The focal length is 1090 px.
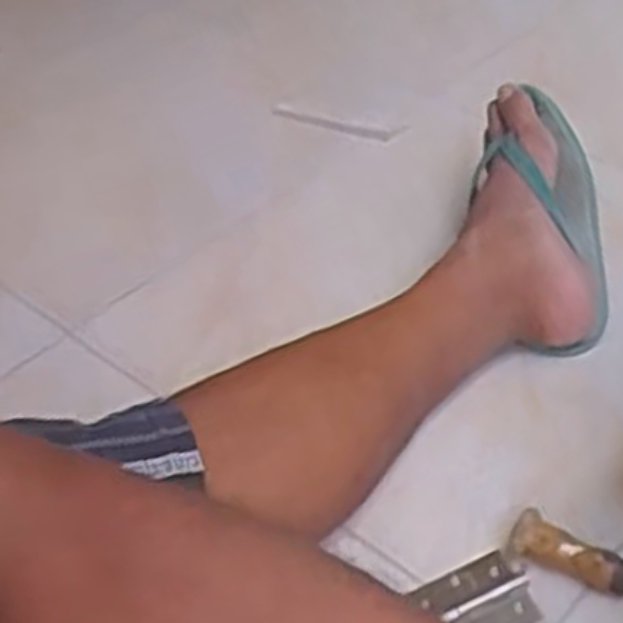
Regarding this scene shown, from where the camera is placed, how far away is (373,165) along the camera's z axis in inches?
45.48

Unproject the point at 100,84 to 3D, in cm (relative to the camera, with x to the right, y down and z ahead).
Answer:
(-26.0, -28.1, 134.2)

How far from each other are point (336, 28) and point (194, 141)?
334 mm

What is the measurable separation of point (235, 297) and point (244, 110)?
331 mm

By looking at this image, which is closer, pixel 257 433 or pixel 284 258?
pixel 257 433

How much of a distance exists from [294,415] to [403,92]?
0.599 m

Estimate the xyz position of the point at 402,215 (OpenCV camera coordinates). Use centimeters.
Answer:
(9.0, -9.6, 107.8)

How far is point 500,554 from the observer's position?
0.759m

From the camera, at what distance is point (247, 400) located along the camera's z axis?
744 millimetres

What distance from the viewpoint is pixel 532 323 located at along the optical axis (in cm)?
88.1

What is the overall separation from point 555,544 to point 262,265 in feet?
1.376

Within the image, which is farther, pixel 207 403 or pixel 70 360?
pixel 70 360

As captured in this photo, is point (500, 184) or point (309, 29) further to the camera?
point (309, 29)

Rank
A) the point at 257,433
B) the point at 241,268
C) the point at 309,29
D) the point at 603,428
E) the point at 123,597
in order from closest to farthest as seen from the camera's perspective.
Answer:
the point at 123,597 < the point at 257,433 < the point at 603,428 < the point at 241,268 < the point at 309,29

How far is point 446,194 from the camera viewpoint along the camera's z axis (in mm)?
1080

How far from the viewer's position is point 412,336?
80.5 cm

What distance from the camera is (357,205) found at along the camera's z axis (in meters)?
1.106

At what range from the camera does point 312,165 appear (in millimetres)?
1184

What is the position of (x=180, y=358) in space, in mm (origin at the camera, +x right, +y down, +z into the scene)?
(-116, 40, 1000)

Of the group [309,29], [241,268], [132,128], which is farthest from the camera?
[309,29]

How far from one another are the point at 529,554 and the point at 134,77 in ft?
2.712

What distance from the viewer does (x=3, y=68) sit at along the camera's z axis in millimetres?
1433

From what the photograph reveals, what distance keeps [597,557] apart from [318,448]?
0.194m
